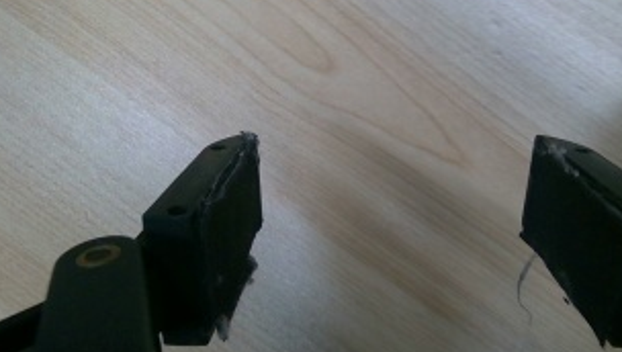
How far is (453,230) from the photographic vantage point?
0.429 ft

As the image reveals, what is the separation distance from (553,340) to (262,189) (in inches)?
3.88

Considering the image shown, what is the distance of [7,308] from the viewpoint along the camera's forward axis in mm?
156

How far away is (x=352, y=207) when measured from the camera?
13.5 centimetres

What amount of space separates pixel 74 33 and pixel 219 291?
11.0cm

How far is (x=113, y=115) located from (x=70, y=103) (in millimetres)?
15

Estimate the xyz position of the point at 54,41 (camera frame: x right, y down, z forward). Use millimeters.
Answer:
(-80, -42, 146)

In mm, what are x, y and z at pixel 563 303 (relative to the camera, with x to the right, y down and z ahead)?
(75, 38, 127)

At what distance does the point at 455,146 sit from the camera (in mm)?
129

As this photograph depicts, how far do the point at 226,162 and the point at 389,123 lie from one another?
2.37 inches

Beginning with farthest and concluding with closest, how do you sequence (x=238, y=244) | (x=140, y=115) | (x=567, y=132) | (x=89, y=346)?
1. (x=140, y=115)
2. (x=567, y=132)
3. (x=238, y=244)
4. (x=89, y=346)

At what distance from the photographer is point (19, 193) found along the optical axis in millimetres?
152

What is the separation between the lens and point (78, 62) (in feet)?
0.477

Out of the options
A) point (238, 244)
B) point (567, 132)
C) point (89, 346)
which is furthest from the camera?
point (567, 132)

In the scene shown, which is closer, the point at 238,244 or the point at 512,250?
the point at 238,244

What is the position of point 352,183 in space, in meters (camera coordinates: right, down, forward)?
(0.013, 0.002, 0.134)

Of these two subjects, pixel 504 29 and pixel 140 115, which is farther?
pixel 140 115

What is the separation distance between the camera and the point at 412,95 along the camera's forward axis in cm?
12.9

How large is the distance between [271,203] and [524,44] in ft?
0.294

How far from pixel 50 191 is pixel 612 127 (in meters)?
0.174

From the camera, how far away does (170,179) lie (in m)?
0.143

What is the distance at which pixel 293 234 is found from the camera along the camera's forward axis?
13.9 centimetres

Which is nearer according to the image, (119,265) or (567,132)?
(119,265)
